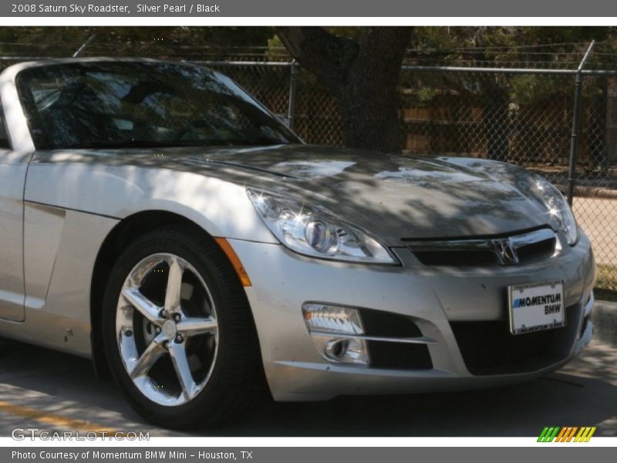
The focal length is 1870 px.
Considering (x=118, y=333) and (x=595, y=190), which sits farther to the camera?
(x=595, y=190)

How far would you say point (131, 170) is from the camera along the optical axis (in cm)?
851

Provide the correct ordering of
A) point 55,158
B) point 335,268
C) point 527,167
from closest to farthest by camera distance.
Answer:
1. point 335,268
2. point 55,158
3. point 527,167

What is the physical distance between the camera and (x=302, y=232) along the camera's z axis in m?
7.59

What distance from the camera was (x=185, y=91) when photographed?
1069 centimetres

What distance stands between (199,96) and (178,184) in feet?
8.90

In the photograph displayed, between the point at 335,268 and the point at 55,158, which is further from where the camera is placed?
the point at 55,158

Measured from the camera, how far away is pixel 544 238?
27.7 feet

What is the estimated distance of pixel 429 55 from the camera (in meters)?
32.7

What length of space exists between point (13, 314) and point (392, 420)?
80.2 inches

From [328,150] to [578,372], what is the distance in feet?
6.05

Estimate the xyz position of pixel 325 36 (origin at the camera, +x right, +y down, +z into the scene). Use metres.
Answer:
(0.13, -1.48, 14.22)

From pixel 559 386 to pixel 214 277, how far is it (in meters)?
2.63

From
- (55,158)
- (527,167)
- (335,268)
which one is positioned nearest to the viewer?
(335,268)

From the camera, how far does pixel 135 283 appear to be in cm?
832

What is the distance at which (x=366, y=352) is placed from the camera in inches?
295

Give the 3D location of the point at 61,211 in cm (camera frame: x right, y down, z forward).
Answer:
(-116, -10, 876)

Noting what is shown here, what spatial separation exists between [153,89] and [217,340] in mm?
3075

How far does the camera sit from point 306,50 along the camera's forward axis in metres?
14.3

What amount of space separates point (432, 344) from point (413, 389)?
0.21 m

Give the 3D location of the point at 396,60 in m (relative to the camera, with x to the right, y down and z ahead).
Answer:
(0.65, -1.27, 13.91)

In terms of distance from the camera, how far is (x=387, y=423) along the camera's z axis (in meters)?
8.41

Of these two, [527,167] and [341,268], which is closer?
[341,268]
